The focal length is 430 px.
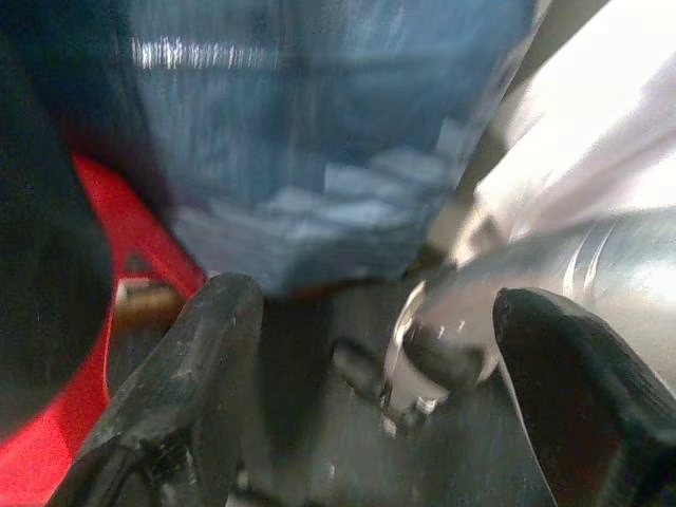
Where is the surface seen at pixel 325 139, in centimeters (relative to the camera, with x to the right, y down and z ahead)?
(-1.4, -9.1, 34.8)

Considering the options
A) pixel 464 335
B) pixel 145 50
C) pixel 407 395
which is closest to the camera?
pixel 145 50

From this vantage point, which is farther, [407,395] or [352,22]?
[407,395]

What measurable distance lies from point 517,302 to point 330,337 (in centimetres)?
64.3

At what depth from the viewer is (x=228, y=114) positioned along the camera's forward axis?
0.31 m

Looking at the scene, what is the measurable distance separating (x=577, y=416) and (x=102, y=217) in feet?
1.08

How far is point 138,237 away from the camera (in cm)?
36.4

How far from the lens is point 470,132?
1.295ft

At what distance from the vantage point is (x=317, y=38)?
27.6cm

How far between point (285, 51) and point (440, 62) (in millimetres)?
119

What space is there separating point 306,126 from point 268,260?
0.20m

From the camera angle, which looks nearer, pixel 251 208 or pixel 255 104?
pixel 255 104

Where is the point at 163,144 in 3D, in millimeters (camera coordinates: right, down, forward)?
(-136, -81, 320)

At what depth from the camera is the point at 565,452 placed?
2.89 inches

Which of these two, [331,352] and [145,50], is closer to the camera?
[145,50]

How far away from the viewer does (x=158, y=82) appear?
0.915 ft

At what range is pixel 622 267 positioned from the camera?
218 mm

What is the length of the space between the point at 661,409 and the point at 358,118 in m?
0.31

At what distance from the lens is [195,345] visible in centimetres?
6.7

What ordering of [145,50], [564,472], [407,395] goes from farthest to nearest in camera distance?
1. [407,395]
2. [145,50]
3. [564,472]

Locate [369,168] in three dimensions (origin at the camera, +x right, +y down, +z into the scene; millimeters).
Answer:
(24, -75, 388)

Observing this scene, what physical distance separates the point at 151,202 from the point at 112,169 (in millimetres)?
48

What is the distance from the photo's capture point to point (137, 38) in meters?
0.26
